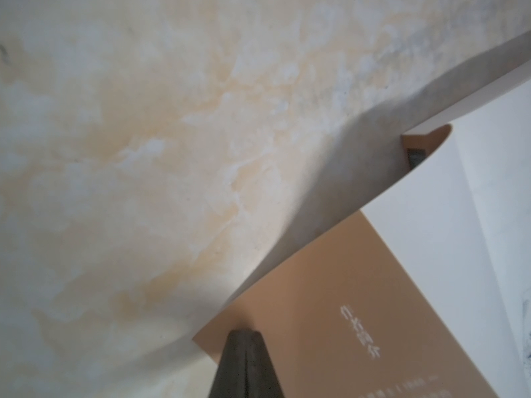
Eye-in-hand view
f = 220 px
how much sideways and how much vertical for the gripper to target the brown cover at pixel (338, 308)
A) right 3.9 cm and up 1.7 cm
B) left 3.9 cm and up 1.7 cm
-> A
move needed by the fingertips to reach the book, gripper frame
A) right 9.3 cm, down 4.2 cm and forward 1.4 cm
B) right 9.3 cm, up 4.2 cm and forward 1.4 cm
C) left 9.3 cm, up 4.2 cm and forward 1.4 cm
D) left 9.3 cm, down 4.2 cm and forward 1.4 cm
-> B
